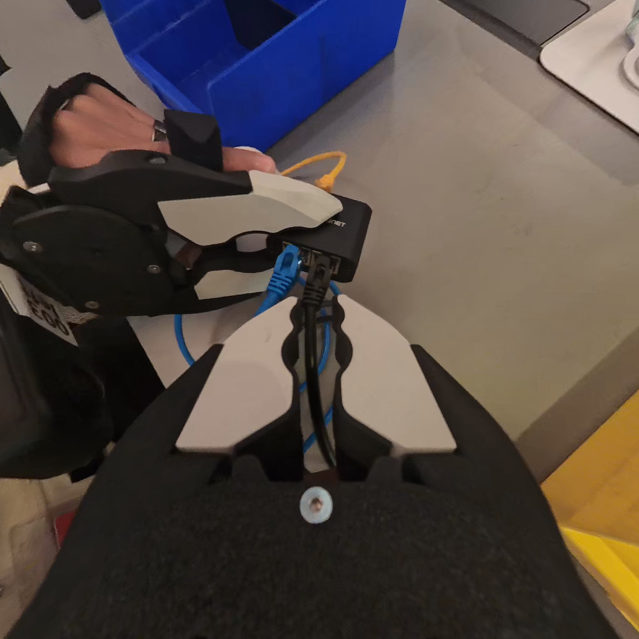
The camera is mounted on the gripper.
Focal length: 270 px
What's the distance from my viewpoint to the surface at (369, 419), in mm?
Roughly 69 mm.
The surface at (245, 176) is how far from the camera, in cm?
Close to 12.1 cm.
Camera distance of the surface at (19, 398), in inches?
Looks like 3.1 in.
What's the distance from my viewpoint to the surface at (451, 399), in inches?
Maybe 2.9 in.
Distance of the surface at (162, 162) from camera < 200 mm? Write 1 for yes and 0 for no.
1
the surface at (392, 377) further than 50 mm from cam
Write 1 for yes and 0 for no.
1
